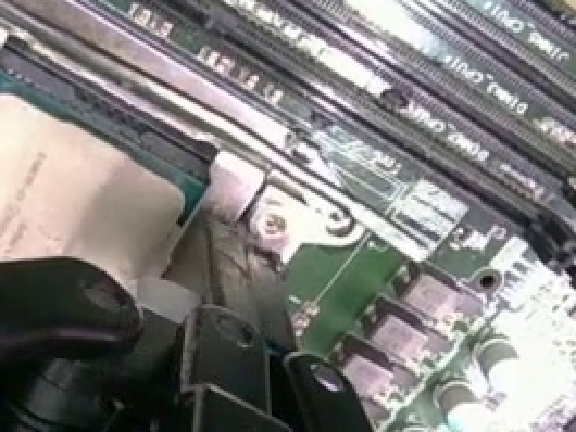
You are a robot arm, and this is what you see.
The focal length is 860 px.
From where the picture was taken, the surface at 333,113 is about 0.156 meters away.
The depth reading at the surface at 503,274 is 0.175 meters.
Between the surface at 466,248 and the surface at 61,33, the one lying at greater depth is the surface at 466,248.
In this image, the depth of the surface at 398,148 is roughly 0.159 meters.
